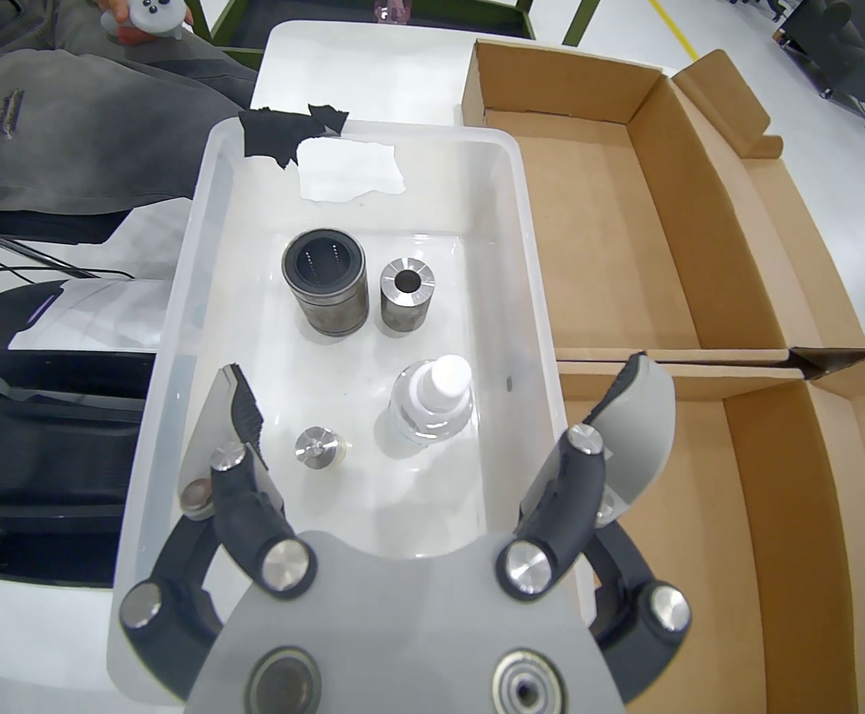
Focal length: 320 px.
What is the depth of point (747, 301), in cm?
24.7
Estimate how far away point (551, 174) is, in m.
0.337
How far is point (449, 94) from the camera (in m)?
0.368
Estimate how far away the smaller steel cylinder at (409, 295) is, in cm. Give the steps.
Physical span ≈ 3.6 cm
Opposite edges: (380, 295), (432, 295)
Span in the image = 432 - 380 = 52 px
Distance from the camera = focal length · physical span / span in the image = 320 · 3.6 / 52 = 22.2 cm
